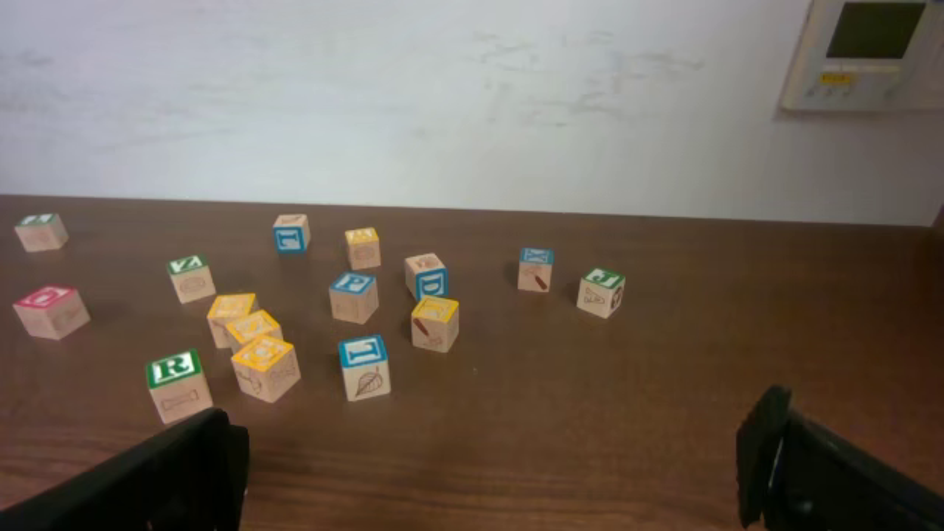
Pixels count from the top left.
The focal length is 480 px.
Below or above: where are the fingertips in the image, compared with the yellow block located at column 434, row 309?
The fingertips appear below the yellow block located at column 434, row 309 in the image.

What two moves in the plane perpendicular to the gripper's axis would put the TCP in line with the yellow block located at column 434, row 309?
The in-plane displacement from the gripper axis to the yellow block located at column 434, row 309 amounts to 2.8 centimeters left and 11.7 centimeters down.

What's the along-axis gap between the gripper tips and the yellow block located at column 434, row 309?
I'd say 25.5 centimeters.

